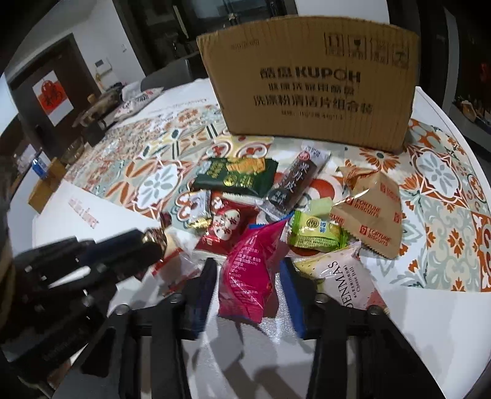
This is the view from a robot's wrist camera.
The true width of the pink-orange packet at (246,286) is 0.027 m.
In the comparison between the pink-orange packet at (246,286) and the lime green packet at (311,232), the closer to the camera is the pink-orange packet.
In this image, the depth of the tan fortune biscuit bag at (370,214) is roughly 0.111 m.
